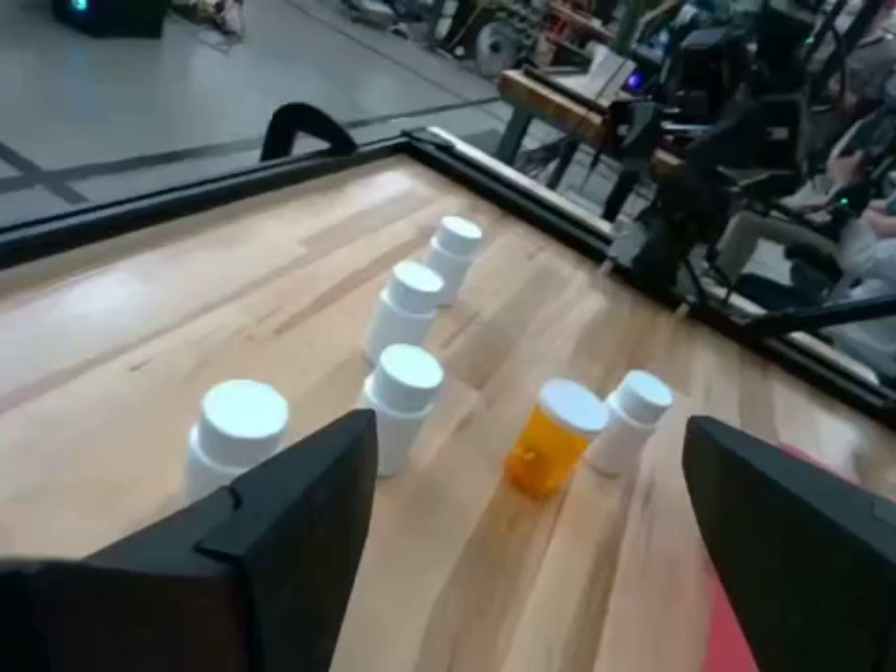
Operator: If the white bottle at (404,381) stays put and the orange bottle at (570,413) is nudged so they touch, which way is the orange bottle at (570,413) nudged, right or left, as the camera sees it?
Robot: left
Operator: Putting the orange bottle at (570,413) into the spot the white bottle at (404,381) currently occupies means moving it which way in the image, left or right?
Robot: left
